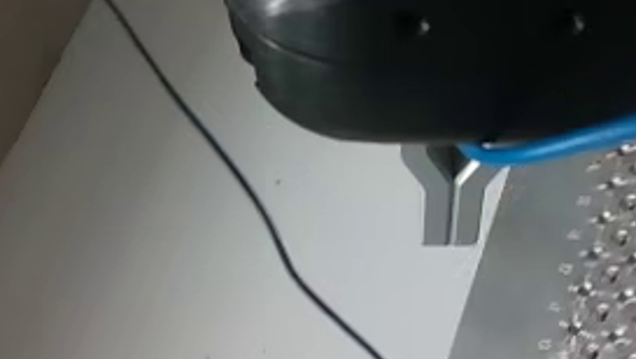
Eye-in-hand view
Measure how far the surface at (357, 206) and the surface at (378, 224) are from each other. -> 0.07 metres
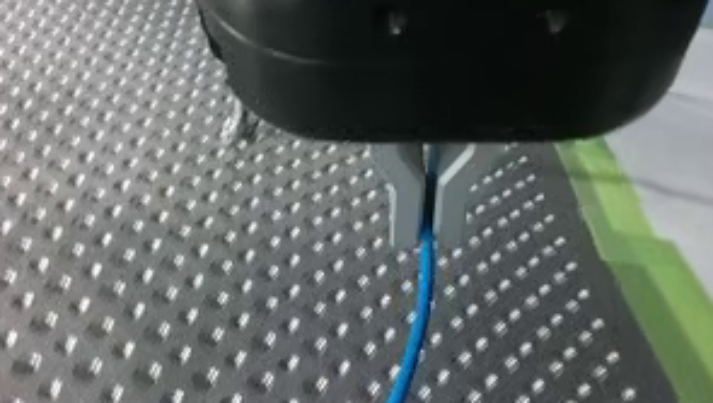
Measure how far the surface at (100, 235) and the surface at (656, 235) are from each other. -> 0.29 metres
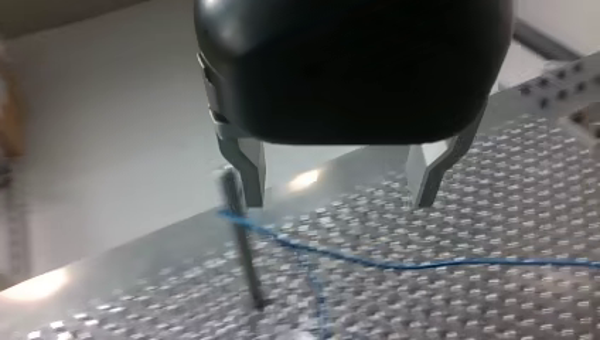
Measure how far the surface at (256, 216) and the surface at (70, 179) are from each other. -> 1.26 metres
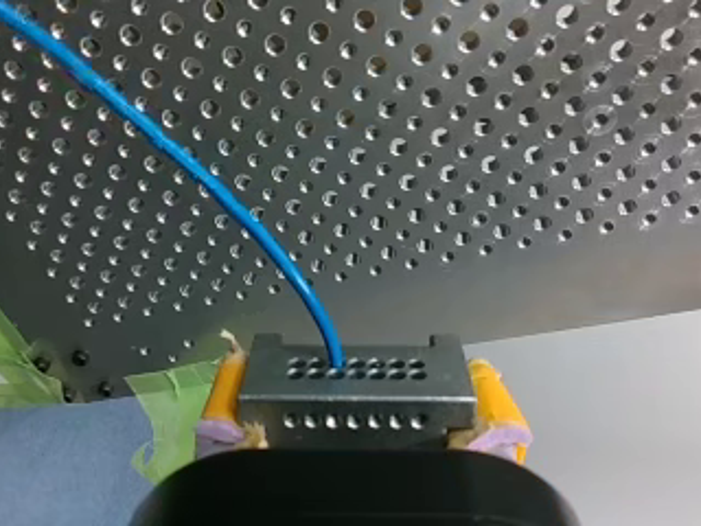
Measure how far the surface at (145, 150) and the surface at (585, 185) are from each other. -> 0.22 metres
